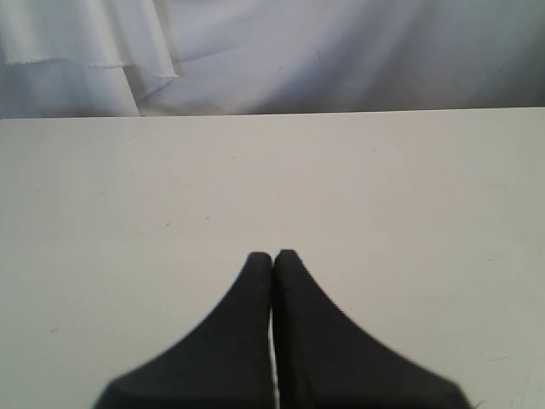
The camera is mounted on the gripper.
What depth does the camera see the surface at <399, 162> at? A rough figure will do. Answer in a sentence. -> That's 0.54 metres.
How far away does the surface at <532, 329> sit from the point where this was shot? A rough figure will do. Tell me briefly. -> Approximately 0.32 metres.
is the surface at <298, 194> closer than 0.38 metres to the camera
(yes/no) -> no
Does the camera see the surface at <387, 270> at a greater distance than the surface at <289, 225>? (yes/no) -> no
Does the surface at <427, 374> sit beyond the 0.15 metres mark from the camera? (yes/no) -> no
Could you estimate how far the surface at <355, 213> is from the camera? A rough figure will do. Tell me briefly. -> Depth: 0.45 metres.
